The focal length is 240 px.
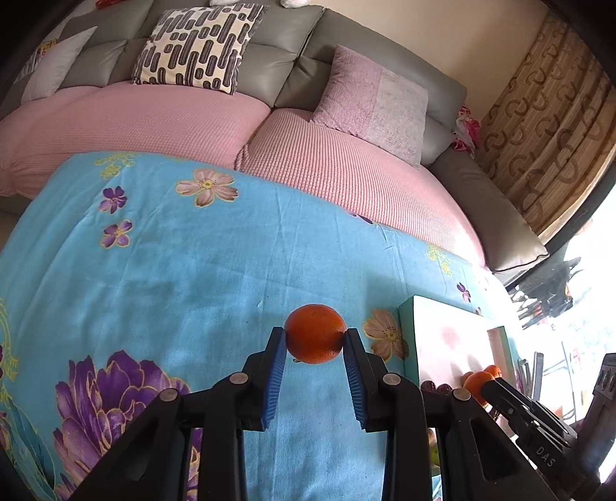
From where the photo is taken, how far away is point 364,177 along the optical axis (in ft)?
1.629

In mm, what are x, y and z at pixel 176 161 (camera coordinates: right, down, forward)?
(-209, -170, 293)

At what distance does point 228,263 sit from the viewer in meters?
0.245

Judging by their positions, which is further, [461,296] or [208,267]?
[461,296]

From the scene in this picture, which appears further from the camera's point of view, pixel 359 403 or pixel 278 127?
pixel 278 127

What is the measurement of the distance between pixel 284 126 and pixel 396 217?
38.4 centimetres

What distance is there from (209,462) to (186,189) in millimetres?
318

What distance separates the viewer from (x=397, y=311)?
0.309m

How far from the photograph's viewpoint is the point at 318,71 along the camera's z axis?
0.636m

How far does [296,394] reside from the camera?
195mm

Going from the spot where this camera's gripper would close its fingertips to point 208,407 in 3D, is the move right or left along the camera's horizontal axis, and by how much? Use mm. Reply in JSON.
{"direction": "left", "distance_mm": 31}

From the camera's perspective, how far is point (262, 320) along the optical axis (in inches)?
8.95

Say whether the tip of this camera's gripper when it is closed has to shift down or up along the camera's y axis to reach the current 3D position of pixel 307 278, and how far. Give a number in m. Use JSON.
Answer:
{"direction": "up", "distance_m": 0.027}

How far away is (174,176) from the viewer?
27.5 centimetres

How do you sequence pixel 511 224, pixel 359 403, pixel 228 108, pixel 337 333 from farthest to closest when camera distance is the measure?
pixel 511 224 → pixel 228 108 → pixel 337 333 → pixel 359 403

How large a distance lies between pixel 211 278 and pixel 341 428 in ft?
0.650

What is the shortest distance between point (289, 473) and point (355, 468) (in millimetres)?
67

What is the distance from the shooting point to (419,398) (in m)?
0.061

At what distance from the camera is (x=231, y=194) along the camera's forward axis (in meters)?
0.301

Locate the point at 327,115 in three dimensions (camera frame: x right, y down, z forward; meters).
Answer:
(0.045, -0.466, 0.596)

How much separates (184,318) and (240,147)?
1.346 ft

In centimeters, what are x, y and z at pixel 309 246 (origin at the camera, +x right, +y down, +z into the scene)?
(-0.4, -3.2, 30.6)

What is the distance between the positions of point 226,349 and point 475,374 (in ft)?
0.765

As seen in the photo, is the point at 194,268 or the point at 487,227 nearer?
the point at 194,268

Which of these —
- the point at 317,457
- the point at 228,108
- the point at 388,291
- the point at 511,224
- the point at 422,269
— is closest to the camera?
the point at 317,457

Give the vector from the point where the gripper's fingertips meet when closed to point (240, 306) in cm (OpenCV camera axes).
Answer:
(-7.1, -0.1, 9.5)

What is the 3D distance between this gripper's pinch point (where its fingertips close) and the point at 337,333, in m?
0.015
